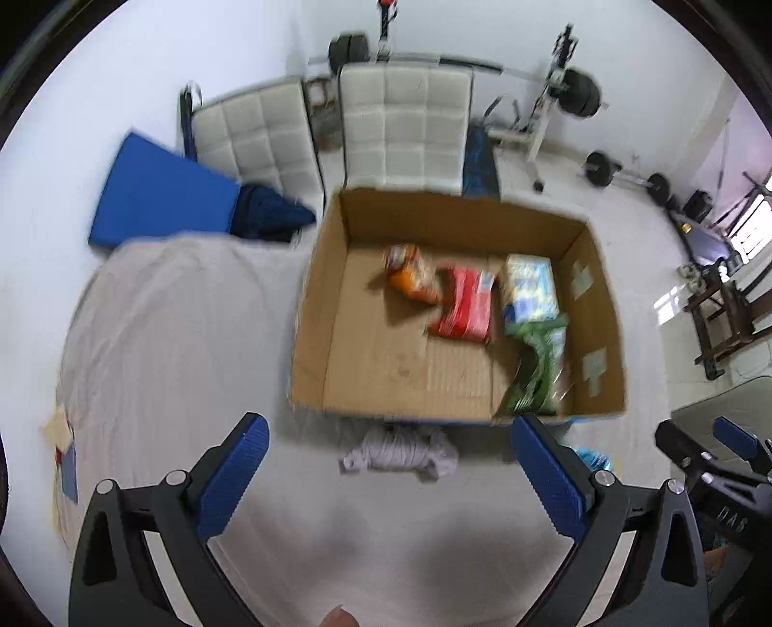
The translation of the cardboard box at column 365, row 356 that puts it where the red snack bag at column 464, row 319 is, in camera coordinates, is 3.8 inches to the right, 1.4 inches up and 0.1 inches back.
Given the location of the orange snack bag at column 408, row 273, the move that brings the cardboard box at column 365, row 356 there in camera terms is 1.7 inches to the right, 3.3 inches up and 0.3 inches forward.
